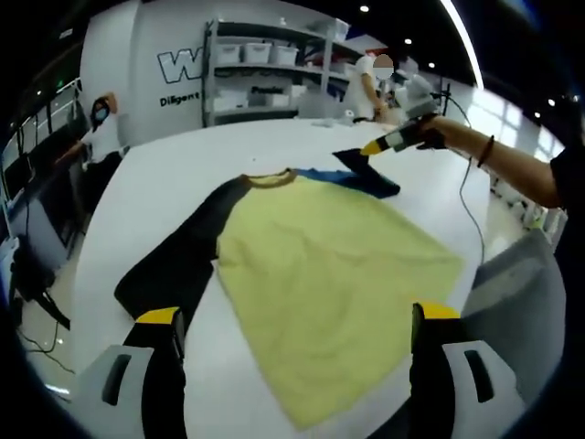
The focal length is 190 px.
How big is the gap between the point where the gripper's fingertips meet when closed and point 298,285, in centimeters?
10.8

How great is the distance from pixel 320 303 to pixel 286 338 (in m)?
0.059

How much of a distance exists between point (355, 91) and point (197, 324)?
1906 millimetres

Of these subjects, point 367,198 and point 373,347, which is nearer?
point 373,347

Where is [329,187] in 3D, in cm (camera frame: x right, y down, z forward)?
(7.3, -7.1, 42.5)

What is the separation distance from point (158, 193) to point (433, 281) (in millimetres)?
569

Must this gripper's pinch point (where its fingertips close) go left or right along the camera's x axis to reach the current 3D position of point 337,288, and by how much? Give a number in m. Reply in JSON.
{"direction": "right", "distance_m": 0.054}

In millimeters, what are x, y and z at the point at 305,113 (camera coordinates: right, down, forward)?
(114, -1330, 2209)

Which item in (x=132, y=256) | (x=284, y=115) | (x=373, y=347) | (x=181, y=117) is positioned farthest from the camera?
(x=284, y=115)

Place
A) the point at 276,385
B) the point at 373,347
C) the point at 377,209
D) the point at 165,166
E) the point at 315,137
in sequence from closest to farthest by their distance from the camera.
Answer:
the point at 276,385, the point at 373,347, the point at 377,209, the point at 165,166, the point at 315,137

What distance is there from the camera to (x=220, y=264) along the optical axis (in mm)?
236

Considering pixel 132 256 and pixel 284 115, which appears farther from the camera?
pixel 284 115

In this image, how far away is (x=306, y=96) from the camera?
2193 millimetres

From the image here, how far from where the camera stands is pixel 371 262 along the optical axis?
0.263 metres

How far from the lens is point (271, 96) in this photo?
7.003ft

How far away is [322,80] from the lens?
214.2 centimetres

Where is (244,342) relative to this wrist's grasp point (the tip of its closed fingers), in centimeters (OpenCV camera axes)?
(-5.1, 7.7, 4.1)

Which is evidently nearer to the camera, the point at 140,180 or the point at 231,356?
the point at 231,356

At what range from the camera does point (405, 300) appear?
0.699 feet

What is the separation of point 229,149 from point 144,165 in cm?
31.6

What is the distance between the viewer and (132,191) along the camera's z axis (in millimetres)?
366

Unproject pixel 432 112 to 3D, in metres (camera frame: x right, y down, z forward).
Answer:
(0.243, -0.189, 0.245)

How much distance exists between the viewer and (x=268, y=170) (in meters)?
0.477

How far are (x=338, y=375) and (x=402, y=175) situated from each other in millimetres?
597

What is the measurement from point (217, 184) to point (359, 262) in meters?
0.335

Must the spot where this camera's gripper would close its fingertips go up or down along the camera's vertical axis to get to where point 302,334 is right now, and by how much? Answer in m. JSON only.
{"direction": "down", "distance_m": 0.071}

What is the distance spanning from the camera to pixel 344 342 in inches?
6.78
